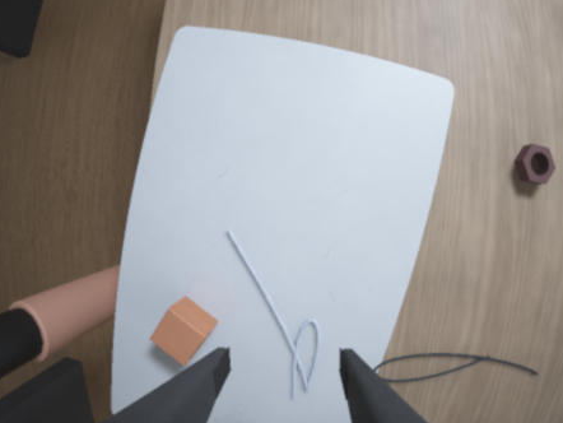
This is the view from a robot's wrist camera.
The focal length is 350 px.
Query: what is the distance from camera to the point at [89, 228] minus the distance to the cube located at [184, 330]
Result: about 43.2 in
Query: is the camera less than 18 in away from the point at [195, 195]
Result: yes
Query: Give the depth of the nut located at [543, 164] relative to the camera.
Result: about 11.6 in
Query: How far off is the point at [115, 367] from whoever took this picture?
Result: about 14.8 in
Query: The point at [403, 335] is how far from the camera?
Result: about 13.1 in
